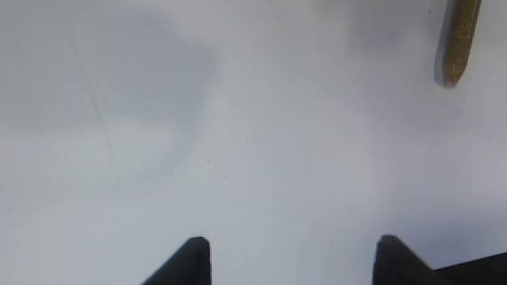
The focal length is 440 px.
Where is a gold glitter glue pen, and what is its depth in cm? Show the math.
Location: (464, 19)
Endpoints: (452, 16), (476, 21)
Size in the image = sqrt((476 - 452)**2 + (21 - 16)**2) = 25 px
Real size ~ 1.4 cm
Distance = focal length * real size / size in the image = 440 * 1.4 / 25 = 24.6 cm
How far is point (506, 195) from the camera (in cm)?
30.4
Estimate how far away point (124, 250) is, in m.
0.274
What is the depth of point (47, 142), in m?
0.256
